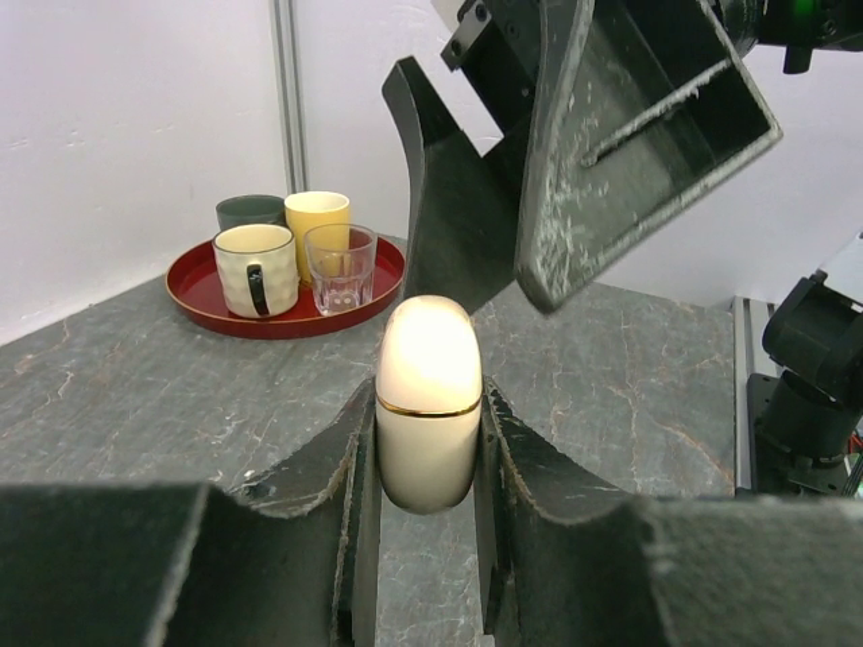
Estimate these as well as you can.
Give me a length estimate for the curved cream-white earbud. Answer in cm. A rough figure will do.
Best guess, 5 cm.
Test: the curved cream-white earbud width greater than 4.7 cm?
No
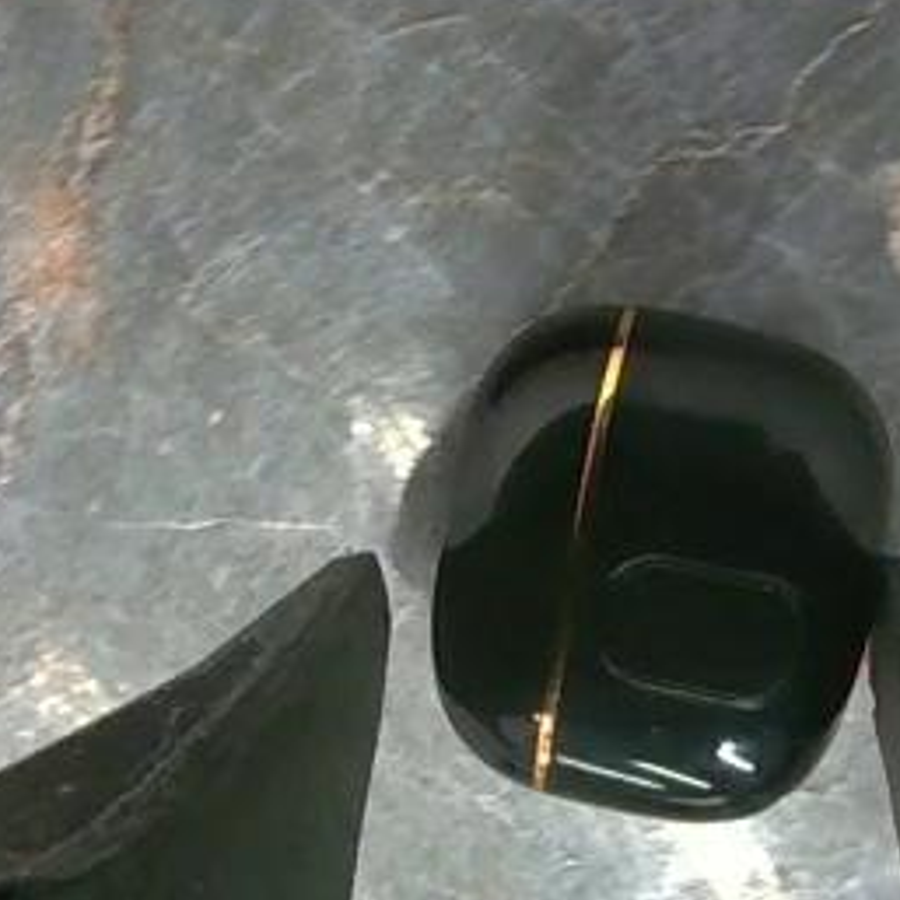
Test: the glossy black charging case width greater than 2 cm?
Yes
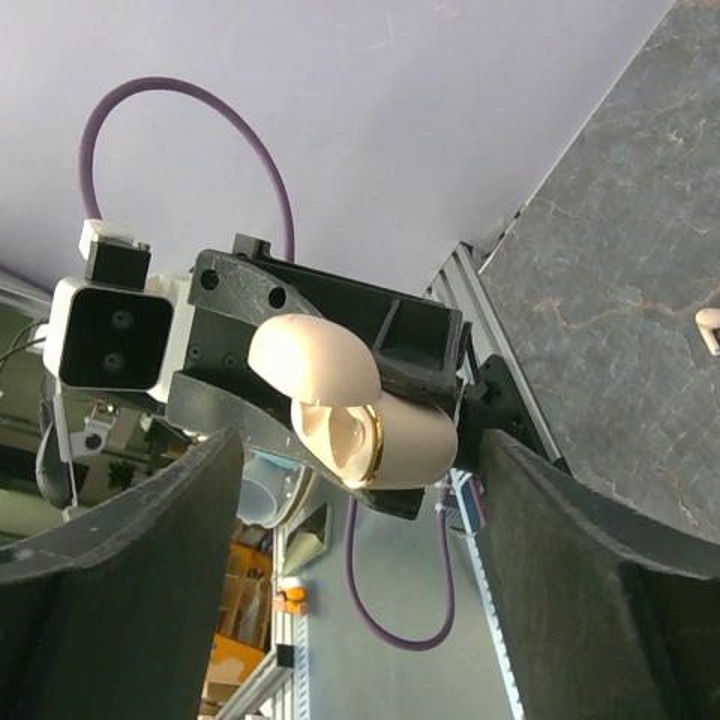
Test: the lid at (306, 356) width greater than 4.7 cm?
No
